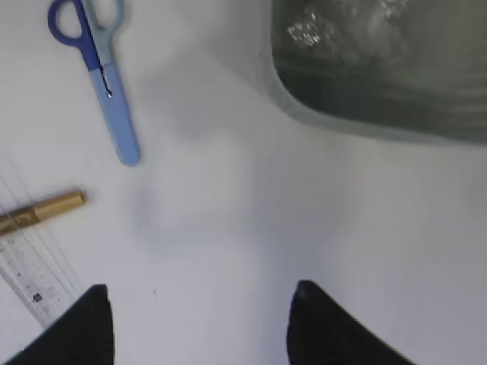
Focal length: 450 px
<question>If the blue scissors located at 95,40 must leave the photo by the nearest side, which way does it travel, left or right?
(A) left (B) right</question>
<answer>A</answer>
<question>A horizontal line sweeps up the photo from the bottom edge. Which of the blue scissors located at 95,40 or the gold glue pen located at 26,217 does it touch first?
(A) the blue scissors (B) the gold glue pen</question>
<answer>B</answer>
